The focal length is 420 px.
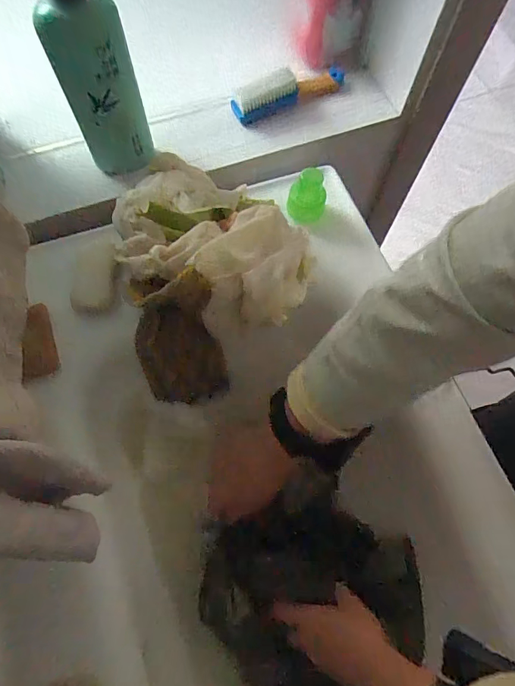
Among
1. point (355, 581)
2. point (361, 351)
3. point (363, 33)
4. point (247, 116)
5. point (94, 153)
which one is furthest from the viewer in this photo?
point (363, 33)

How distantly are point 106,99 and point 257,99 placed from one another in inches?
7.55

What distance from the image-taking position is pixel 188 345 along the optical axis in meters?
0.43

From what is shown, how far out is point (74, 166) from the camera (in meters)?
0.51

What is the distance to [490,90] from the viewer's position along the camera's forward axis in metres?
1.77

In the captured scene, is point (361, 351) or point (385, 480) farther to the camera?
point (385, 480)

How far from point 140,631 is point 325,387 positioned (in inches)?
11.98

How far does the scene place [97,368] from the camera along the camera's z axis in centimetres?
45.8

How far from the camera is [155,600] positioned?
425 millimetres

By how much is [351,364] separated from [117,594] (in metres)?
0.33

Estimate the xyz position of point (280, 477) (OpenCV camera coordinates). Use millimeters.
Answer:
(27, 155, 483)

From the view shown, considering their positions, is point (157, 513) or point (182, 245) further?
point (157, 513)

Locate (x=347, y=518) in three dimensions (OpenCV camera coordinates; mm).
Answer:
(99, 195, 462)

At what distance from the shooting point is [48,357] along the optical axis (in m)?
0.44

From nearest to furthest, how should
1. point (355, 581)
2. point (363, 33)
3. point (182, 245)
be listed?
1. point (182, 245)
2. point (355, 581)
3. point (363, 33)

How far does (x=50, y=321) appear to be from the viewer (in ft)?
1.43

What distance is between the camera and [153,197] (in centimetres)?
39.6

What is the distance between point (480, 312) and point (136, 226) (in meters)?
0.30

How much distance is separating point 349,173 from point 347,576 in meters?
0.53

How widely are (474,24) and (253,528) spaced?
0.60 meters

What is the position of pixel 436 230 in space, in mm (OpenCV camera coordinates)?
(663, -416, 1544)

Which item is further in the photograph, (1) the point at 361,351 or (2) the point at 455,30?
(2) the point at 455,30

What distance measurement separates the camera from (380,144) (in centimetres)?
57.7
